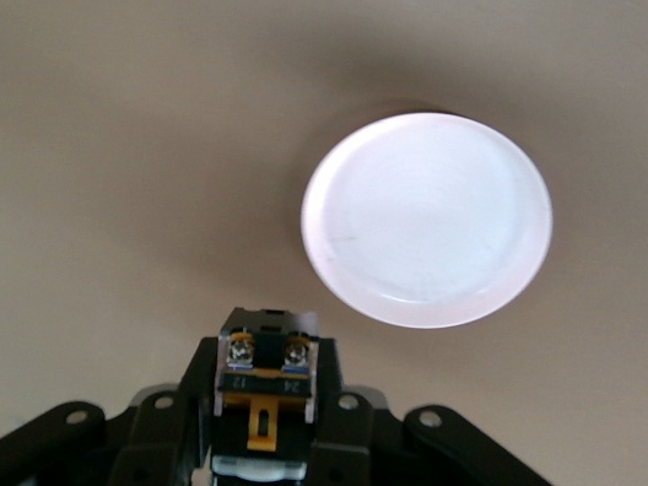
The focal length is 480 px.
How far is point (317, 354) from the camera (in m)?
0.135
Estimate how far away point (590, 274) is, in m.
0.376
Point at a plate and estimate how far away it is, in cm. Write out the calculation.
Pixel: (426, 220)
Opposite edges: (301, 220), (552, 220)
Apparent size = 552 - 301 = 251 px
Real size: about 18.9 cm
Distance = focal length * real size / apparent size = 480 * 18.9 / 251 = 36.1 cm
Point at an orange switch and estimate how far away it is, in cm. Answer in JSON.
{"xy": [265, 383], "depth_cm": 12.4}
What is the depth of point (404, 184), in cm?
37.1
